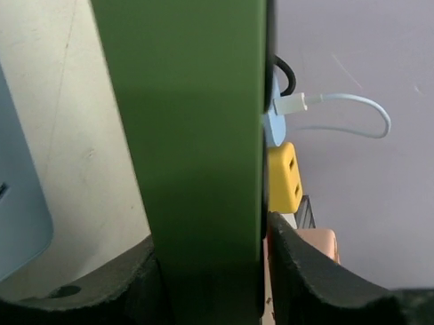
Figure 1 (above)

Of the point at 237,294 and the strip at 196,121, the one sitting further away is the point at 237,294.
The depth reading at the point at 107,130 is eighteen centimetres.
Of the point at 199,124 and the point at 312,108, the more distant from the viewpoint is the point at 312,108.
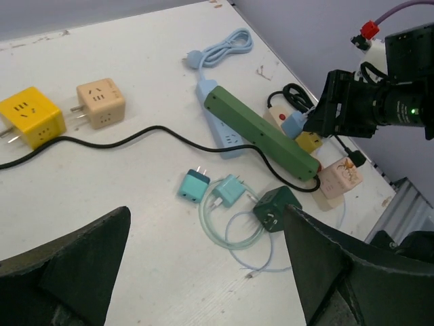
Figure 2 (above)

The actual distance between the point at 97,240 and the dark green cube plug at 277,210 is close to thirty-six centimetres.
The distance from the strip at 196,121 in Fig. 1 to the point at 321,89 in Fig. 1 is forty centimetres.
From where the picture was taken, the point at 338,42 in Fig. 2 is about sixty-four centimetres away.
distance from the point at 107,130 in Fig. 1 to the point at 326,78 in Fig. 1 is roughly thirty-two centimetres
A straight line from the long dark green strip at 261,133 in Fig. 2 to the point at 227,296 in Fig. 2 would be twenty-eight centimetres long.
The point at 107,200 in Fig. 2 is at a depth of forty-one centimetres.
